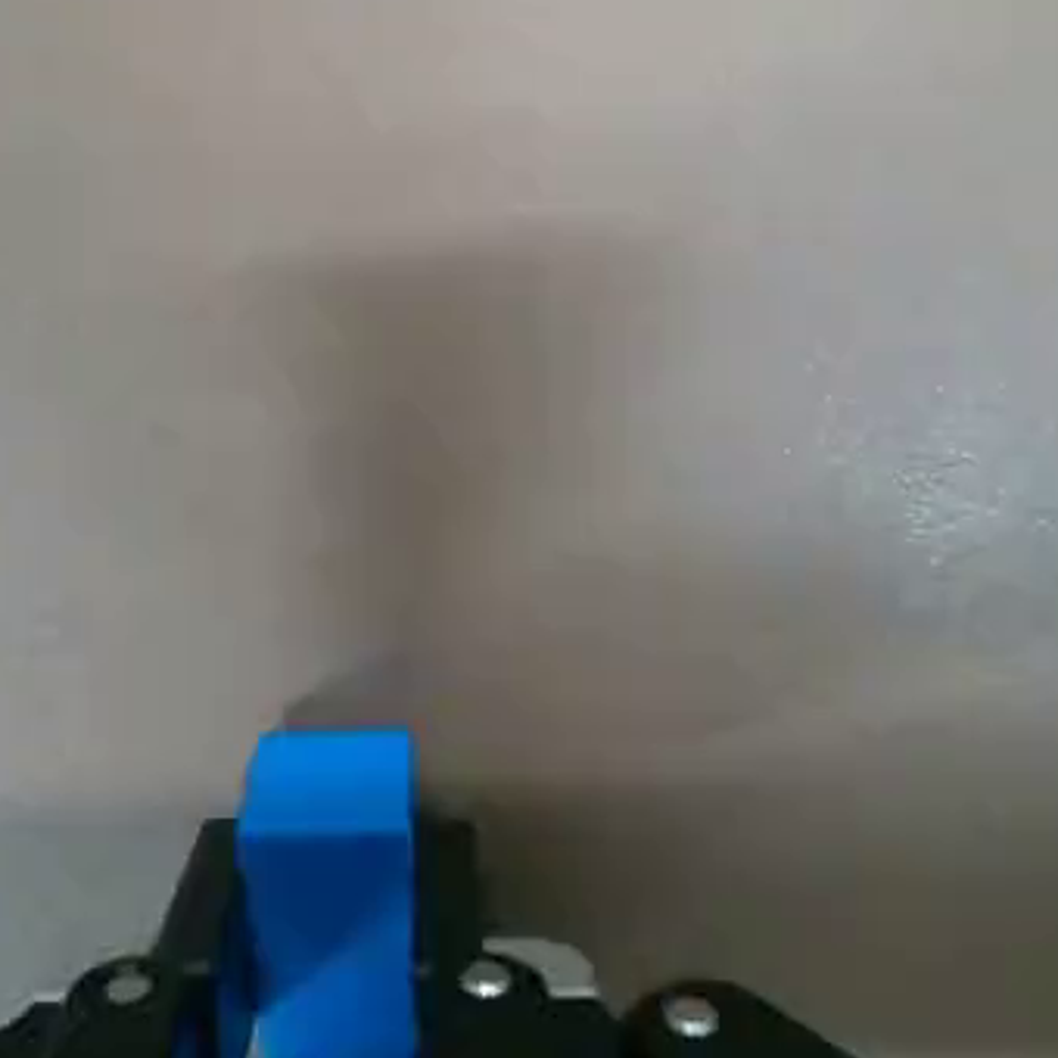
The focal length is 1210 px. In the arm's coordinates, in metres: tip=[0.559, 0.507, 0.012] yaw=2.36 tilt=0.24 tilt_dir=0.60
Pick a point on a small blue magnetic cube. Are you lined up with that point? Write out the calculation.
Small blue magnetic cube: pixel (328, 804)
Spot straight below the gripper: (345, 872)
Error right in the picture ≈ 0.000 m
Error up in the picture ≈ 0.023 m
Picture right, in the arm's axes = (cos(yaw), sin(yaw)) = (cos(2.36), sin(2.36)) = (-0.710, 0.704)
Picture up, in the arm's axes = (-sin(yaw), cos(yaw)) = (-0.704, -0.710)
Move = error right * picture right + error up * picture up = 0.000 * (-0.710, 0.704) + 0.023 * (-0.704, -0.710) = (-0.016, -0.016) m
New position = tip + move = (0.559, 0.507) + (-0.016, -0.016) = (0.543, 0.491) m
Distance to move = sqrt((-0.016)^2 + (-0.016)^2) = 0.023 m
Lined up (within 0.02 m)? 0.023 >= 0.02, so no
